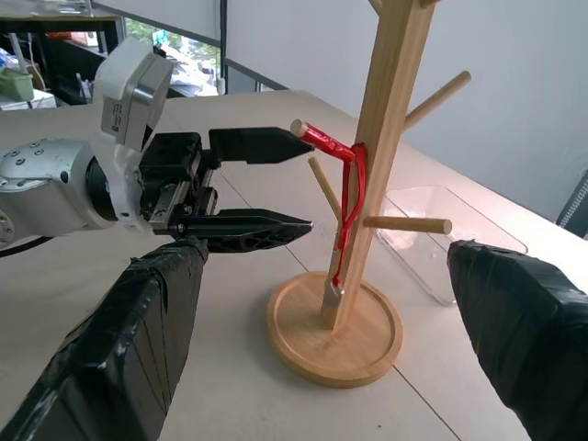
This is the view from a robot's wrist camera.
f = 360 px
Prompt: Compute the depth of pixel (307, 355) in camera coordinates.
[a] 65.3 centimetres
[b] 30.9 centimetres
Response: [b]

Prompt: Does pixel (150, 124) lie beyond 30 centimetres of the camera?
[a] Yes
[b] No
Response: [b]

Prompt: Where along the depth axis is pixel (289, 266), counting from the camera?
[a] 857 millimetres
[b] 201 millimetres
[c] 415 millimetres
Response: [c]

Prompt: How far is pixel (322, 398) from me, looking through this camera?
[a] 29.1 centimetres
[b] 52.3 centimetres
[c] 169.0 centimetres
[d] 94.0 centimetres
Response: [a]

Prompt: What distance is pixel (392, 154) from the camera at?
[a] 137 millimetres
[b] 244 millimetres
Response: [b]

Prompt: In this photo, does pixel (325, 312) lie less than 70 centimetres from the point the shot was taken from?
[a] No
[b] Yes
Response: [b]

